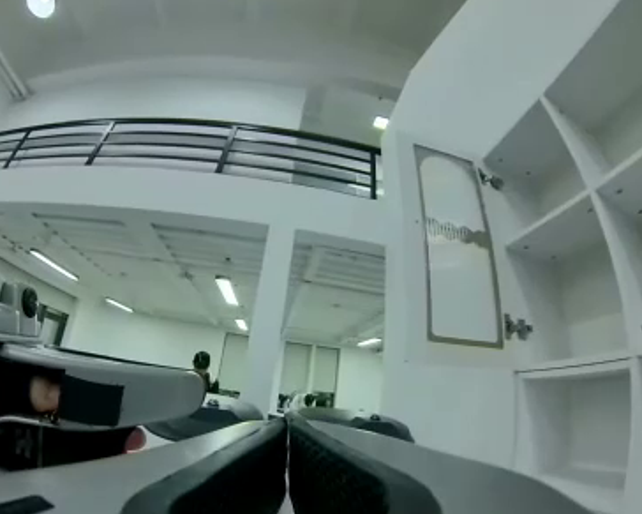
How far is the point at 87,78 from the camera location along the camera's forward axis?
282.9 cm

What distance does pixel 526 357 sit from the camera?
1.737 ft

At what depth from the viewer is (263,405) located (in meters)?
1.542

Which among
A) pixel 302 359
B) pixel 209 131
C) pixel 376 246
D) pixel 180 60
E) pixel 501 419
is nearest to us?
pixel 501 419

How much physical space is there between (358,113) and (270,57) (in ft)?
4.639

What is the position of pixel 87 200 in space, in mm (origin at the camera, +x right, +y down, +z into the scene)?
(-2068, -578, 1882)

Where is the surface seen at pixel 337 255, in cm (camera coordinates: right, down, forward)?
(17.2, -2.0, 272.5)

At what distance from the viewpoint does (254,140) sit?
262.9 cm

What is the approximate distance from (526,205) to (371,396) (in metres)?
5.332

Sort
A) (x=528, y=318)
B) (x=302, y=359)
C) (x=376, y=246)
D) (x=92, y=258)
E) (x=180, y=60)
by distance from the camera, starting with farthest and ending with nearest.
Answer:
(x=302, y=359)
(x=92, y=258)
(x=180, y=60)
(x=376, y=246)
(x=528, y=318)

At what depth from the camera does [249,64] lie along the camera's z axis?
3.125 metres

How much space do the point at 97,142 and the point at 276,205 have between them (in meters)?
2.287

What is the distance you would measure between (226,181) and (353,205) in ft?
3.622

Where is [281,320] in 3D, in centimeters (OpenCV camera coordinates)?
(-27.5, 44.3, 180.6)

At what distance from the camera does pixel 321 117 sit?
3.731m

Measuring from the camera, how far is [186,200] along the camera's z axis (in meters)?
2.042

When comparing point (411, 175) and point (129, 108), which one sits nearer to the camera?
point (411, 175)

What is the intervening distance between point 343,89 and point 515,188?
11.017ft

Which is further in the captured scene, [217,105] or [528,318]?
[217,105]

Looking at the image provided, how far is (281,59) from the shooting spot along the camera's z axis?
309.3 centimetres

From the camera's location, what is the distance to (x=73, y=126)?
7.711 ft

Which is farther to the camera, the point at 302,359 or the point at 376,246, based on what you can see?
the point at 302,359

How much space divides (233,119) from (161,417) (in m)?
3.484
